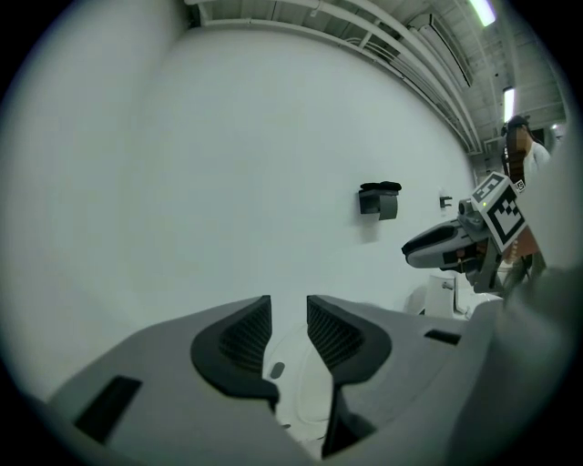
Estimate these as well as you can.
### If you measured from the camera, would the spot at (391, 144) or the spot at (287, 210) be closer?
Should be the spot at (287, 210).

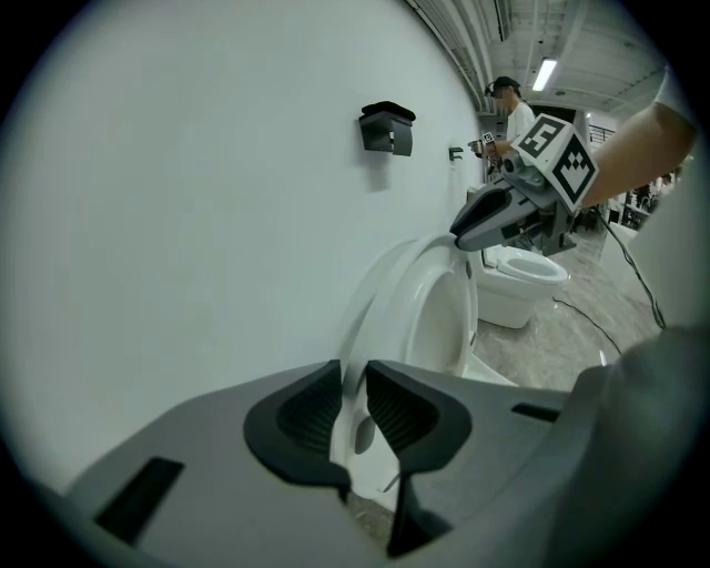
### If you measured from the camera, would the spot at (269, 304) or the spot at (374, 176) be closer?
Should be the spot at (269, 304).

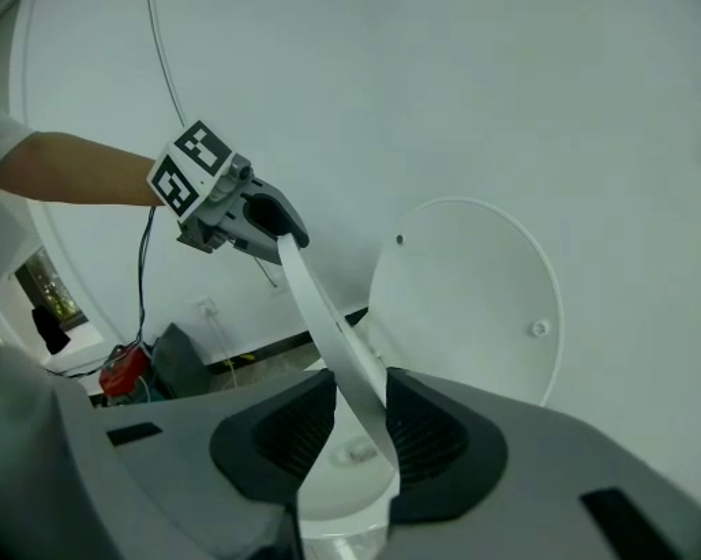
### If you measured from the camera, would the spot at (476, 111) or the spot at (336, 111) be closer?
Should be the spot at (476, 111).

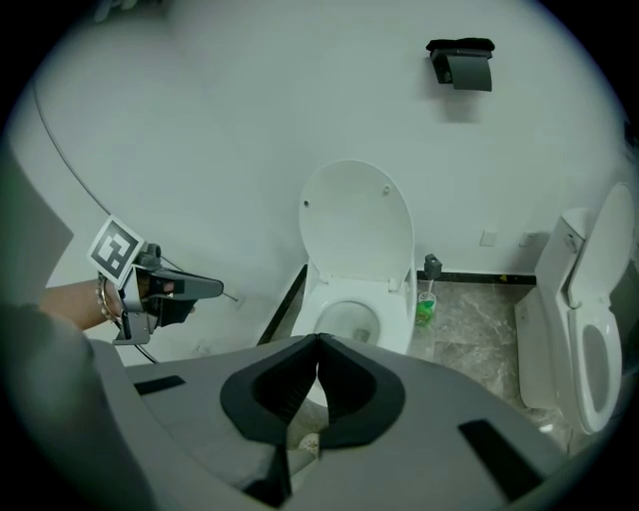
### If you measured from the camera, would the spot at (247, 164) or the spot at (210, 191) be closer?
Should be the spot at (210, 191).

